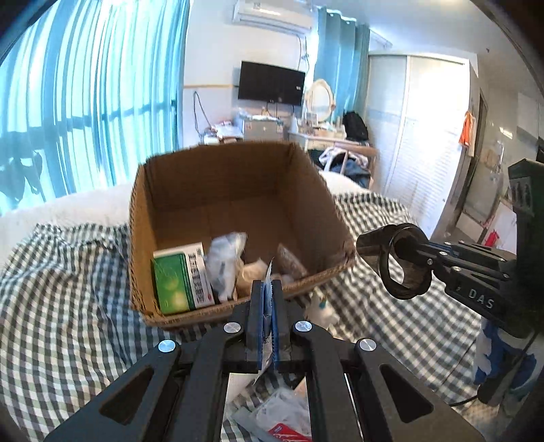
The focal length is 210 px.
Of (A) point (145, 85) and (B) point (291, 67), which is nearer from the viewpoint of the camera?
(A) point (145, 85)

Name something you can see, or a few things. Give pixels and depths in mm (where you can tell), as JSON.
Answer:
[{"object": "green medicine carton", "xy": [177, 279], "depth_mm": 254}, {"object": "red packet", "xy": [289, 435]}, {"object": "black ring-shaped roll", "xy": [405, 262]}, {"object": "clear bag", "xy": [282, 408]}, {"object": "open cardboard box", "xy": [238, 190], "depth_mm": 389}]

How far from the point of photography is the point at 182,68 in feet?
4.50

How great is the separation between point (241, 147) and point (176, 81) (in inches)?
74.56

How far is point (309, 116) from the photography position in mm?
1940

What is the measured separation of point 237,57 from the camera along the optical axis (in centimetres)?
147.0

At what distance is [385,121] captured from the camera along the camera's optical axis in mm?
1912

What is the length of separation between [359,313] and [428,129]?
2.21 metres

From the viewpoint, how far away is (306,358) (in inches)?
2.48

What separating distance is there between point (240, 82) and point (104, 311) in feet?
6.76

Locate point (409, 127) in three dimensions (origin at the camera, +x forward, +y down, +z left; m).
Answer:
(1.633, -1.139, -1.563)

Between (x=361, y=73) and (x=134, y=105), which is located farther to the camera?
(x=361, y=73)

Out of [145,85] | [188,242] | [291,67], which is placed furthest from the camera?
[291,67]

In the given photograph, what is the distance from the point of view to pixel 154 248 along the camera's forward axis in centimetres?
30.5

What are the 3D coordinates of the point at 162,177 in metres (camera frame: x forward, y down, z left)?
(0.290, -0.087, 0.159)

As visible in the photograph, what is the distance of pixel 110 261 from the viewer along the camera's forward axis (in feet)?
0.96

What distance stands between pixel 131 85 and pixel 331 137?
6.936ft

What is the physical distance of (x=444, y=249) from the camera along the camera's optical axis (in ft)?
0.35
